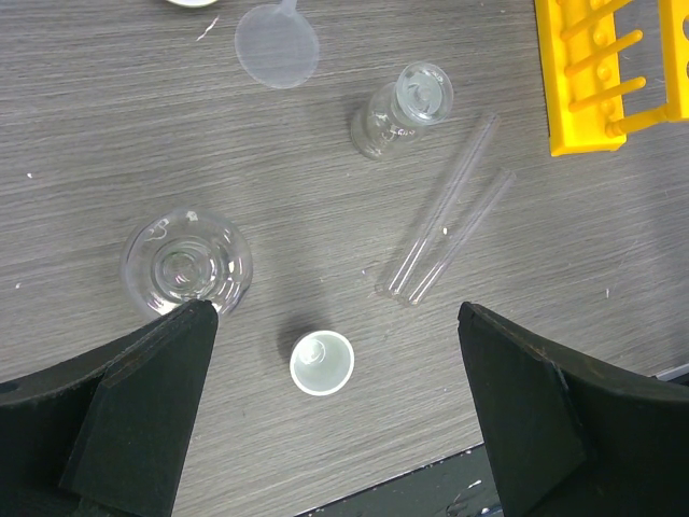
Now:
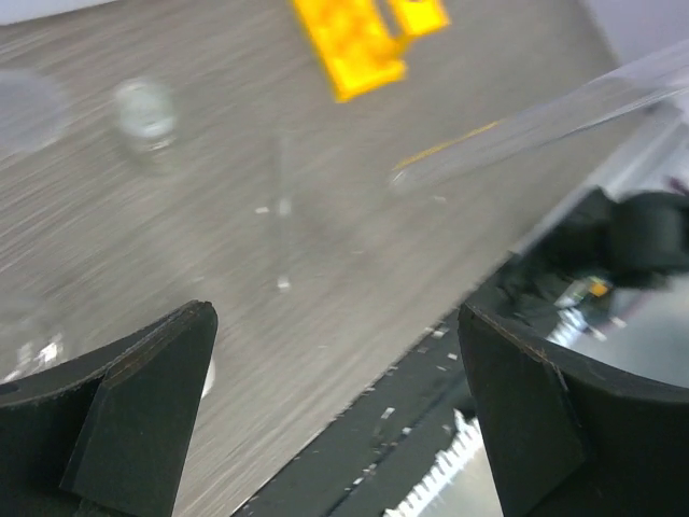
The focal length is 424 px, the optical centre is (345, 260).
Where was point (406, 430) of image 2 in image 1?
[484, 510]
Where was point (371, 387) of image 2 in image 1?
[469, 449]
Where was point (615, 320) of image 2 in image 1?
out of view
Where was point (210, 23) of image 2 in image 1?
[470, 33]
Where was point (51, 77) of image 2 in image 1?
[316, 27]
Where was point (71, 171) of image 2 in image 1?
[296, 120]
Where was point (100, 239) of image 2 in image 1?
[293, 195]
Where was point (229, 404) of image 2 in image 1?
[338, 407]
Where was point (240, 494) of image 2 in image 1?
[310, 501]
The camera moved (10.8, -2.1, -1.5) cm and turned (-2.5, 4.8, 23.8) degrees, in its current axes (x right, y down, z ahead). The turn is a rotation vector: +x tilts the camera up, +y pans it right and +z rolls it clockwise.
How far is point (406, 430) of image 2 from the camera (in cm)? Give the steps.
In image 1: (484, 510)
Lens distortion: small
Without the rotation = (484, 510) rotated by (2.5, -4.8, -23.8) degrees = (524, 413)
Disparity in x = 524 − 406 = 118 px
Pixels from centre = 524 − 345 = 179 px
Depth = (focal length × move right − pixels from centre × move ahead) ÷ disparity = (424 × 10.8 − 179 × (-1.5)) ÷ 118 = (4579.2 − (-268.5)) ÷ 118 = 4847.7 ÷ 118 = 41.1 cm
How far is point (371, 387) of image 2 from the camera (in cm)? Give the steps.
In image 1: (469, 449)
Lens distortion: small
Without the rotation = (469, 449) rotated by (2.5, -4.8, -23.8) degrees = (489, 367)
Disparity in x = 489 − 371 = 118 px
Pixels from centre = 489 − 345 = 144 px
Depth = (focal length × move right − pixels from centre × move ahead) ÷ disparity = (424 × 10.8 − 144 × (-1.5)) ÷ 118 = (4579.2 − (-216)) ÷ 118 = 4795.2 ÷ 118 = 40.6 cm
